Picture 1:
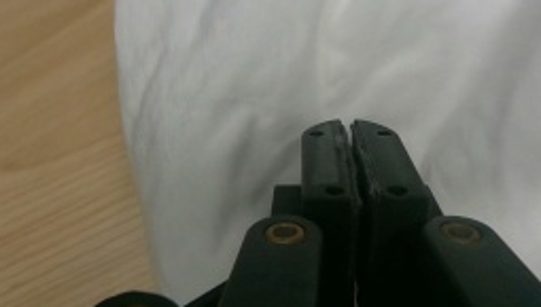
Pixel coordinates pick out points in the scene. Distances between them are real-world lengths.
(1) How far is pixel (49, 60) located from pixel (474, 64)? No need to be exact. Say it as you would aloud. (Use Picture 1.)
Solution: fourteen centimetres
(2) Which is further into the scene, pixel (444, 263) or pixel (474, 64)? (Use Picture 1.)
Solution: pixel (474, 64)
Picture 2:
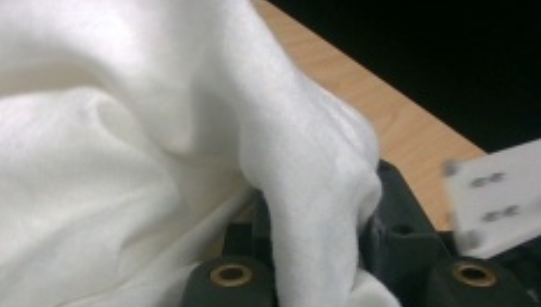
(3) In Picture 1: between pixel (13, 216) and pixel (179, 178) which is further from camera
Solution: pixel (13, 216)
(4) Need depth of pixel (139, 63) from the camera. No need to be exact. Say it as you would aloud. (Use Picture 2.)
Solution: eleven centimetres
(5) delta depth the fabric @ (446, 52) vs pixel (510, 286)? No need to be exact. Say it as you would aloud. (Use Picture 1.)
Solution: seven centimetres
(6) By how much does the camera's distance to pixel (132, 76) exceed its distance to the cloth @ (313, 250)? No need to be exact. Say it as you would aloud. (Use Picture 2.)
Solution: three centimetres
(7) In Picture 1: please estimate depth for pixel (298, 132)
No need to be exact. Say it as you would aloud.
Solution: thirteen centimetres
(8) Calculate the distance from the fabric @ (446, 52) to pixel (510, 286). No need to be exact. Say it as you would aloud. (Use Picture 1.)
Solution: nine centimetres
